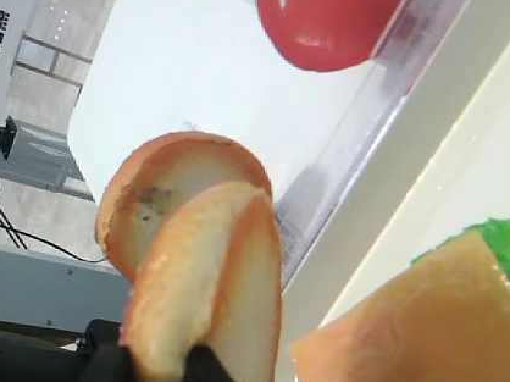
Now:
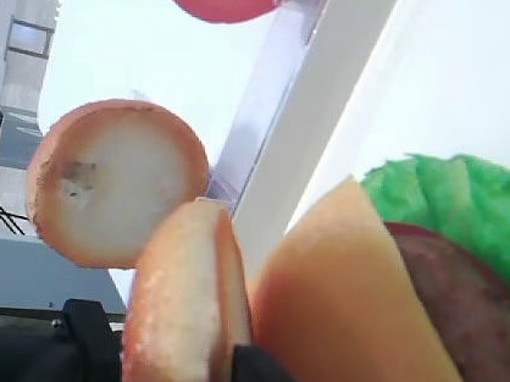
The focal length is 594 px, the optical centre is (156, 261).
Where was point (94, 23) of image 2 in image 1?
[142, 53]
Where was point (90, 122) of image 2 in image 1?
[172, 151]
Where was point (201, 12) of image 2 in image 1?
[296, 59]
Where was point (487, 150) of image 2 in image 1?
out of view
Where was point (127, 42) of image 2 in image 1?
[179, 74]
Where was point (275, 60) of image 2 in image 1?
[348, 109]
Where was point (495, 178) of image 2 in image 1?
out of view
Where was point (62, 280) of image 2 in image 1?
[64, 297]
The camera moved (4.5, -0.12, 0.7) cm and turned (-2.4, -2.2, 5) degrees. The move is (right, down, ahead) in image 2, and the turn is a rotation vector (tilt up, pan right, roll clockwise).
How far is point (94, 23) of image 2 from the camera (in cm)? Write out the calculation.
In image 1: (142, 53)
Lens distortion: small
Corrected for the turn = (142, 53) rotated by (2.4, 2.2, -5) degrees = (145, 26)
Disparity in x = 145 - 94 = 51 px
Pixels from centre = 145 - 156 = -11 px
Depth = (focal length × move right - pixels from centre × move ahead) / disparity = (594 × 4.5 - (-11) × 0.7) / 51 = (2673 - (-7.7)) / 51 = 2680.7 / 51 = 52.6 cm
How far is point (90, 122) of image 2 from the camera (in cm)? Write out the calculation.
In image 1: (172, 151)
Lens distortion: small
Corrected for the turn = (172, 151) rotated by (2.4, 2.2, -5) degrees = (184, 123)
Disparity in x = 184 - 90 = 94 px
Pixels from centre = 184 - 156 = 28 px
Depth = (focal length × move right - pixels from centre × move ahead) / disparity = (594 × 4.5 - 28 × 0.7) / 94 = (2673 - 19.6) / 94 = 2653.4 / 94 = 28.2 cm
